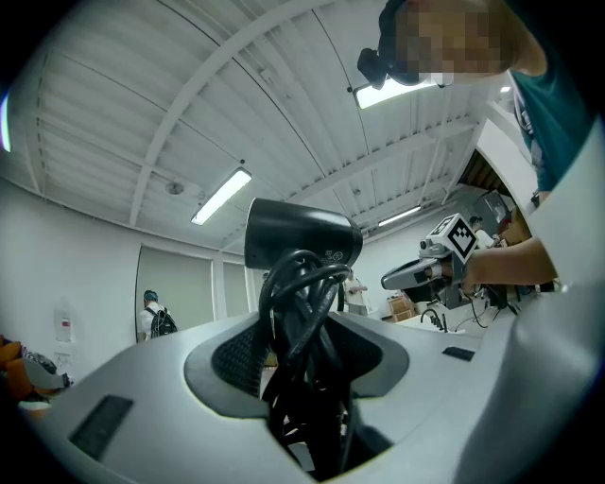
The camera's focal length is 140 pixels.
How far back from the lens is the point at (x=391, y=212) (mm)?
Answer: That's 3708 millimetres.
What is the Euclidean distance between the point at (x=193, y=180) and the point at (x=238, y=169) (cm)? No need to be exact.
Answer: ~82 centimetres
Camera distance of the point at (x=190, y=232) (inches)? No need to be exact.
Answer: Roughly 100 inches from the viewpoint.
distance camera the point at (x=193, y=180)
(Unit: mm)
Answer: Estimated at 1535 millimetres.
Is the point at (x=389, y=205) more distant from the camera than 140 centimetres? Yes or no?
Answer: yes
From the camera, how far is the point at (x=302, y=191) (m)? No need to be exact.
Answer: 2.29 metres, roughly.
